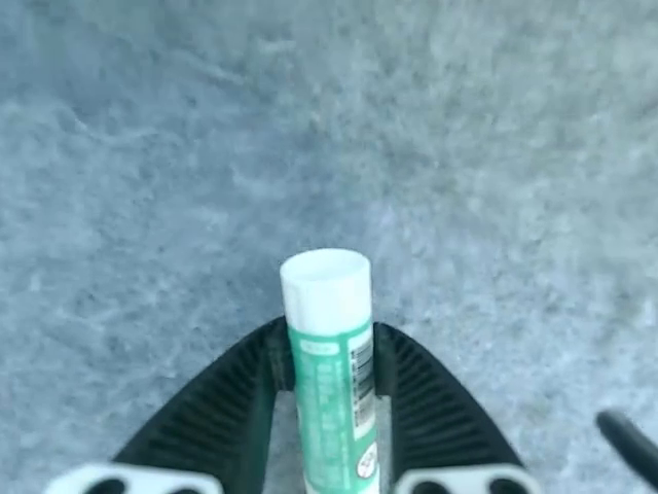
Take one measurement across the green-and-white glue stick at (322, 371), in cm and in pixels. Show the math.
Real span ≈ 1.9 cm
Edge pixels: (296, 373), (372, 370)
Span in the image = √((372 − 296)² + (373 − 370)²) = 76 px
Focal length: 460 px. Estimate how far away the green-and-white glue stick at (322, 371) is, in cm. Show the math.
Depth = focal length × real span / span in the image = 460 × 1.9 / 76 = 11.5 cm
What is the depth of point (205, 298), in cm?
13.7
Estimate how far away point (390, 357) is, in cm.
11.3
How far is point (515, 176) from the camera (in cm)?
12.0
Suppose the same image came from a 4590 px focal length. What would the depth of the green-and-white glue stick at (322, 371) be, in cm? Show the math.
Depth = focal length × real span / span in the image = 4590 × 1.9 / 76 = 114.8 cm
